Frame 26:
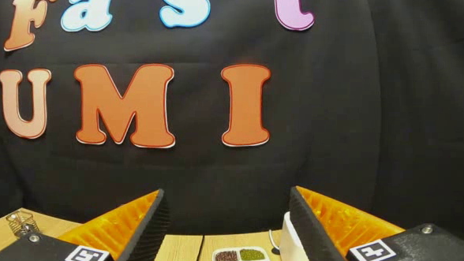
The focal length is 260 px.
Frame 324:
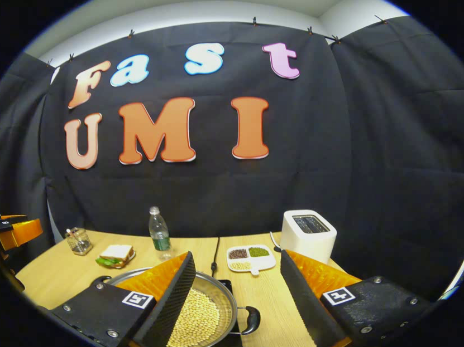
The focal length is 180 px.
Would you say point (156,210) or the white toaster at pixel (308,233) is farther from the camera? point (156,210)
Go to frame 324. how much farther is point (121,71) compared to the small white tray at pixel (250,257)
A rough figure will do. 0.12 m
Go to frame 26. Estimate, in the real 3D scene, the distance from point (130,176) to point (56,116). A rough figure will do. 0.37 m
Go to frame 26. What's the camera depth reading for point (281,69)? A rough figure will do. 0.85 m
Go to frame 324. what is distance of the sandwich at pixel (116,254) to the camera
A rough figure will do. 0.46 m
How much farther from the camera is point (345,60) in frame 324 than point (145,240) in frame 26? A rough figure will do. 0.61 m
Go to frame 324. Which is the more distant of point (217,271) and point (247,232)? point (247,232)
